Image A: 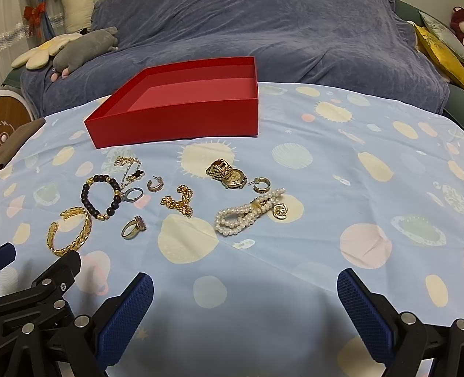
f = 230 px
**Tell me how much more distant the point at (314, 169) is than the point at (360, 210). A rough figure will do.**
4 cm

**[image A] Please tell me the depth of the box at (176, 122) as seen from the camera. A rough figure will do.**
26 cm

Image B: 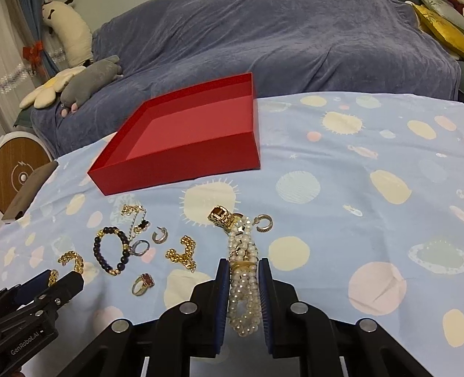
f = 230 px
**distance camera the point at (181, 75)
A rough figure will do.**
81 cm

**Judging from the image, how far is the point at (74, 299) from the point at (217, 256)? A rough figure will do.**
18 cm

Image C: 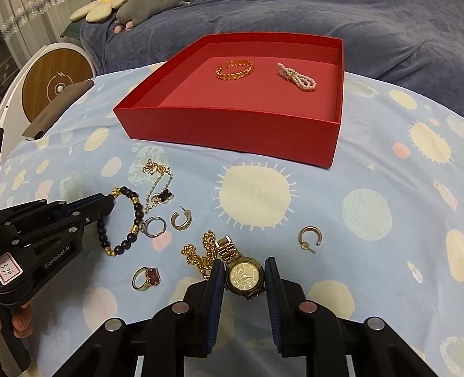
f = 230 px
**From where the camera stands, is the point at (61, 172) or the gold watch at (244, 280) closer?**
the gold watch at (244, 280)

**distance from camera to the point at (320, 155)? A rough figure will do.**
18 cm

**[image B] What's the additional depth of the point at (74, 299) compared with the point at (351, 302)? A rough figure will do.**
5 cm

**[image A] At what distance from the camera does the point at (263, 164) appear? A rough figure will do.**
24 cm

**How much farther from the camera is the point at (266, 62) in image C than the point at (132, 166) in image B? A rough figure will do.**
6 cm

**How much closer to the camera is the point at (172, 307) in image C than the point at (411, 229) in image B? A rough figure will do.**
8 cm

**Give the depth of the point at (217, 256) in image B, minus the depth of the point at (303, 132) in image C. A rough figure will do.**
3 cm

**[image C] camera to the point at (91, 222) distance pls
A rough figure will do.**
17 cm

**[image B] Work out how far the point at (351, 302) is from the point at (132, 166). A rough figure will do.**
28 cm

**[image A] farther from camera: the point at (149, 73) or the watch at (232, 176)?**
the point at (149, 73)

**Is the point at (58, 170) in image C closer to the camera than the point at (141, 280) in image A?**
nope

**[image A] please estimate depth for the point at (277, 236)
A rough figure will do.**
18 cm

